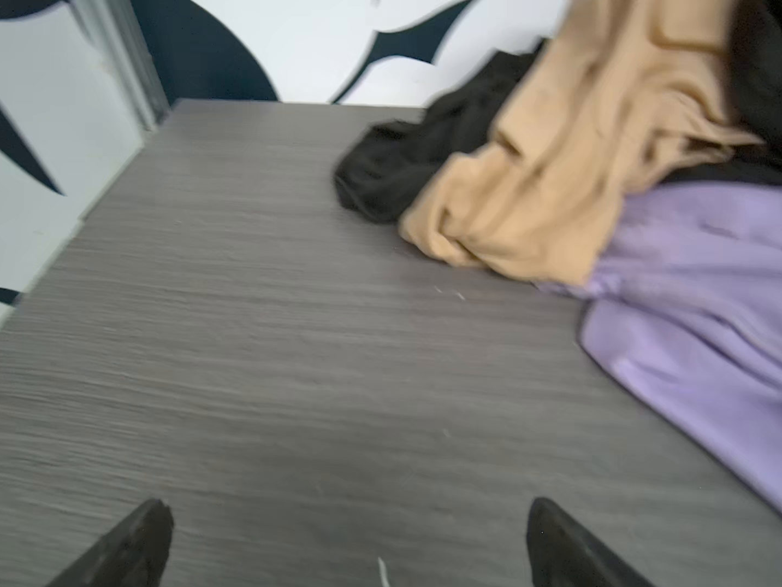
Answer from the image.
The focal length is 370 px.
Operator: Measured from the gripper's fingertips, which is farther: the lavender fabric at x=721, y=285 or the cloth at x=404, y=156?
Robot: the cloth
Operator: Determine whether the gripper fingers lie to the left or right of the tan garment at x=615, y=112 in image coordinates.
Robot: left
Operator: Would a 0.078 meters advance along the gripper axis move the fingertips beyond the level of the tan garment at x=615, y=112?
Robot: nope
